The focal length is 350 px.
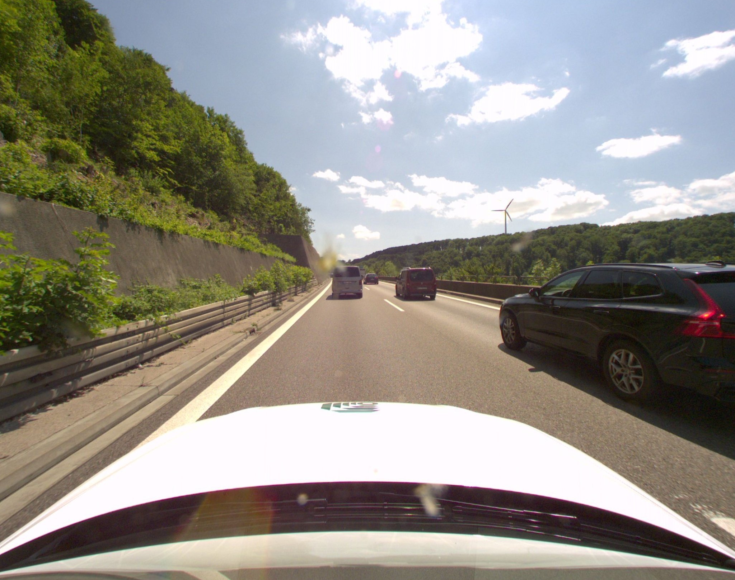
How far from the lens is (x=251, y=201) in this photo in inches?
1805

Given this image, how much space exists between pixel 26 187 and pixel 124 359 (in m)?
3.70

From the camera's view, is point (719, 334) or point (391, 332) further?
point (391, 332)

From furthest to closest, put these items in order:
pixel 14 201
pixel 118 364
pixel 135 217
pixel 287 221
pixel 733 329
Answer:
1. pixel 287 221
2. pixel 135 217
3. pixel 14 201
4. pixel 118 364
5. pixel 733 329

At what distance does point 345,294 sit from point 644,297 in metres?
16.5

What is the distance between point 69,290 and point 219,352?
319 cm

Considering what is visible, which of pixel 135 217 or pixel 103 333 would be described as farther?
pixel 135 217

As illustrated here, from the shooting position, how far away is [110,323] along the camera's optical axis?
13.8 feet

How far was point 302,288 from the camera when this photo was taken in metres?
25.0

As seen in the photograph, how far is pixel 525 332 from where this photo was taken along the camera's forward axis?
6.66m

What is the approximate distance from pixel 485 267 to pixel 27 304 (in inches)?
1297

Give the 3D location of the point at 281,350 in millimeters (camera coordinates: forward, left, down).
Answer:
(6861, 1720, 1176)

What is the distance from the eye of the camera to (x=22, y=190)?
547cm

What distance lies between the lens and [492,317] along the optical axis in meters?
12.0

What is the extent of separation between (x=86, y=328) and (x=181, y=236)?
8103 millimetres

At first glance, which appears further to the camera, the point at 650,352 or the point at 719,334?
the point at 650,352

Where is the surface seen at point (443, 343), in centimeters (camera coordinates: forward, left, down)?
(766, -158, 111)

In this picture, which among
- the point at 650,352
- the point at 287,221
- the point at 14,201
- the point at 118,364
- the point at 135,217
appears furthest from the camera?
the point at 287,221

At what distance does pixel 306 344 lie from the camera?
760 cm

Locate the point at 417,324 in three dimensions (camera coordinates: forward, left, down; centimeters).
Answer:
(1035, -139, 98)

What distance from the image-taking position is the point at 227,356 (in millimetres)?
6411

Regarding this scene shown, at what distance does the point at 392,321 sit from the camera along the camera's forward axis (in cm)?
1116

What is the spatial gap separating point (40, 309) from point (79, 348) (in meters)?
0.85
